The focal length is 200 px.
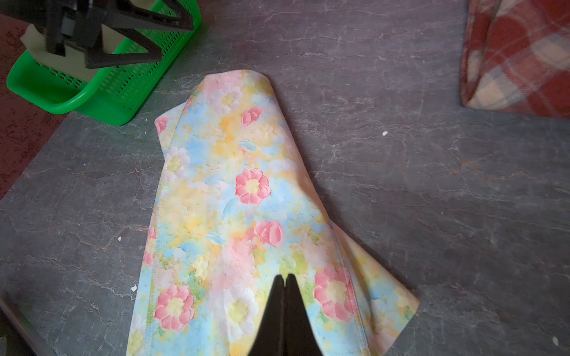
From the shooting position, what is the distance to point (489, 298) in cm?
19.2

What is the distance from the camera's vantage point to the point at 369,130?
281mm

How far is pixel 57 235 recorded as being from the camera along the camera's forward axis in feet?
1.12

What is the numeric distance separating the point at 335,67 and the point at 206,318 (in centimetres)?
37.4

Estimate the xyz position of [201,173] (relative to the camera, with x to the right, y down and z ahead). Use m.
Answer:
(-0.110, 0.001, 0.276)

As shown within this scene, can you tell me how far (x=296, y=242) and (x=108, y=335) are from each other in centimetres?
27.9

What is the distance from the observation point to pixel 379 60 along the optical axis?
31.8cm

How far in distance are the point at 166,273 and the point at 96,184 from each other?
0.834 ft

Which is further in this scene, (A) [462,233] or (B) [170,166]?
(B) [170,166]

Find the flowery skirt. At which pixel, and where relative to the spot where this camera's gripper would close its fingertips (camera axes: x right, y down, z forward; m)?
[234,197], offset (-0.059, -0.021, 0.162)

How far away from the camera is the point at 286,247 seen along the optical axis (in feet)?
0.71

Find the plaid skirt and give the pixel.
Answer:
(521, 55)

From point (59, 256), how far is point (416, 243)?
52.4cm

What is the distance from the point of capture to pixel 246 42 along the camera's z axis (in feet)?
1.34

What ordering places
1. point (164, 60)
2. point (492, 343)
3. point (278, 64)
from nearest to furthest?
point (492, 343)
point (278, 64)
point (164, 60)

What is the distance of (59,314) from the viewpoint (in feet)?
0.95

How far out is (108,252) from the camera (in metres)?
0.31

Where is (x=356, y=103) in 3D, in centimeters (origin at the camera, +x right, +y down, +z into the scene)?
(11.3, -9.7, 30.0)
